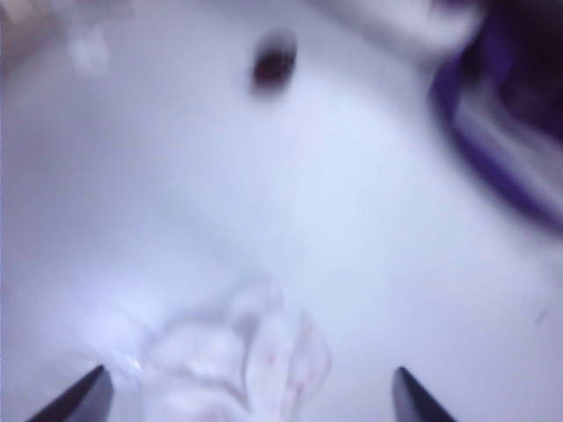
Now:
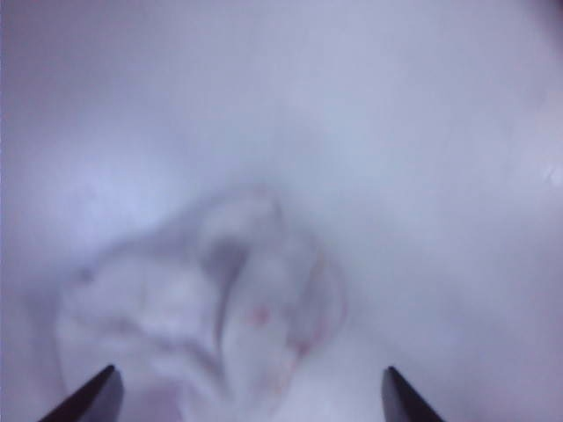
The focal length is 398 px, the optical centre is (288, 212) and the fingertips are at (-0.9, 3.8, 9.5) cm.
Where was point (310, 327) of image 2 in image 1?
[306, 372]
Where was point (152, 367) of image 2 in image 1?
[198, 397]
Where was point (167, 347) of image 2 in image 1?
[208, 383]
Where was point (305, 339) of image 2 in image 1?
[301, 381]
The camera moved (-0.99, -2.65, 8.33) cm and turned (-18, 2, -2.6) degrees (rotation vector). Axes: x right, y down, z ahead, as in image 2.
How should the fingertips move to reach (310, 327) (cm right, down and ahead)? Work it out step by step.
Same point in image 1: (306, 372)
Lens distortion: small
With the camera's turn undone = (306, 372) rotated by (18, -2, 2.6) degrees = (287, 239)
Parallax in y = 239 - 327 = -88 px
Pixels from centre = 239 - 212 = 27 px
Depth = (focal length * move down - pixels from centre * move ahead) / parallax = (398 * (-2.65) - 27 * 8.33) / (-88) = (-1054.7 - 224.91) / (-88) = -1279.61 / (-88) = 14.5 cm
Right of the camera = (x - centre x) * depth / focal length = (310 - 288) * 14.5 / 398 = 0.8 cm
Down from the camera = (y - centre y) * depth / focal length = (327 - 212) * 14.5 / 398 = 4.2 cm
Offset = (right, down, depth) - fingertips = (0.8, 4.2, 14.5) - (-0.9, 3.8, 9.5) = (1.7, 0.4, 5.0) cm
Would the fingertips close on that exact spot? no
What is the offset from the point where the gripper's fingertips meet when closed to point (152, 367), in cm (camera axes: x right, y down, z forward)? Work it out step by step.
Same point in image 1: (198, 397)
Lens distortion: small
With the camera's turn undone = (198, 397) rotated by (18, -2, 2.6) degrees = (187, 257)
Parallax in y = 257 - 367 = -110 px
Pixels from centre = 257 - 212 = 45 px
Depth = (focal length * move down - pixels from centre * move ahead) / parallax = (398 * (-2.65) - 45 * 8.33) / (-110) = (-1054.7 - 374.85) / (-110) = -1429.55 / (-110) = 13.0 cm
Right of the camera = (x - centre x) * depth / focal length = (152 - 288) * 13.0 / 398 = -4.4 cm
Down from the camera = (y - centre y) * depth / focal length = (367 - 212) * 13.0 / 398 = 5.1 cm
Offset = (right, down, depth) - fingertips = (-4.4, 5.1, 13.0) - (-0.9, 3.8, 9.5) = (-3.5, 1.3, 3.5) cm
Would the fingertips close on that exact spot? no
